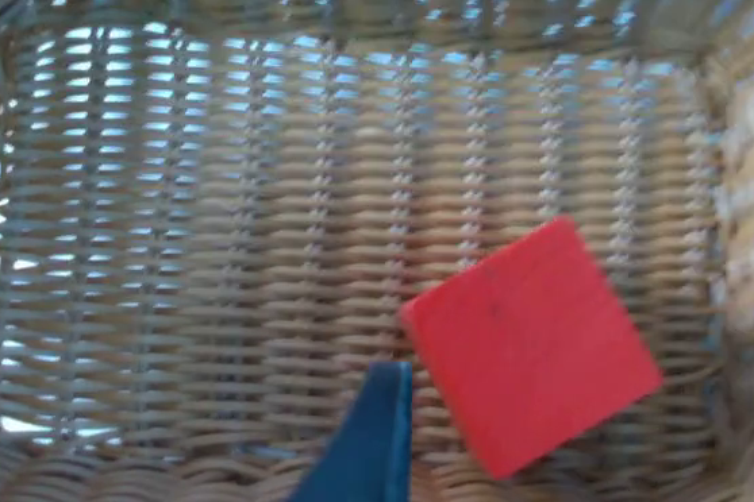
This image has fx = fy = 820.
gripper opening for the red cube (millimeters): 50
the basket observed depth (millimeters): 269
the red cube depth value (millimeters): 205
